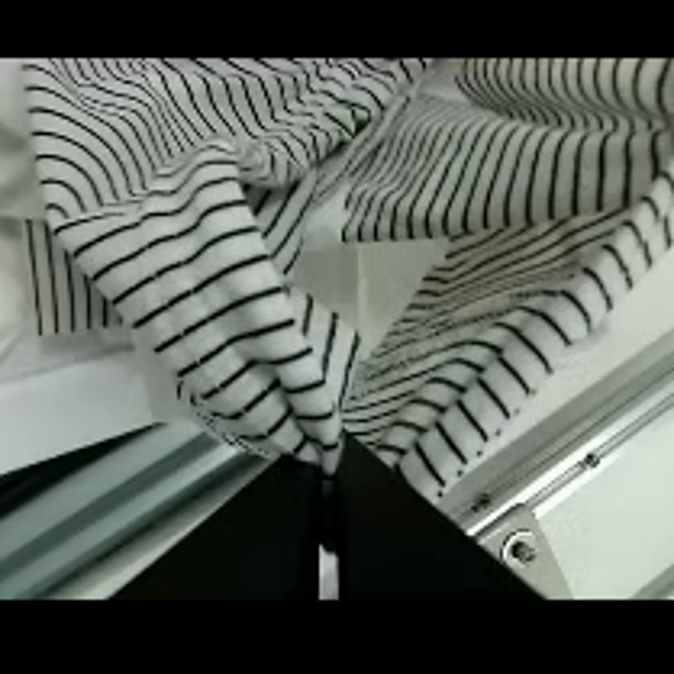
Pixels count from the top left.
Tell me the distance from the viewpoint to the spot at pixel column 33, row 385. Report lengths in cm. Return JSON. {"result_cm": 28.5}
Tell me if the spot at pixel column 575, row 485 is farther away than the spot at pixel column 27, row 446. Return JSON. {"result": true}
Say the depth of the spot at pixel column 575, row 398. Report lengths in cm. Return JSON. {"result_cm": 37.9}
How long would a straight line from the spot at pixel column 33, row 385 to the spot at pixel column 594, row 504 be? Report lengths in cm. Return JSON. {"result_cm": 26.9}
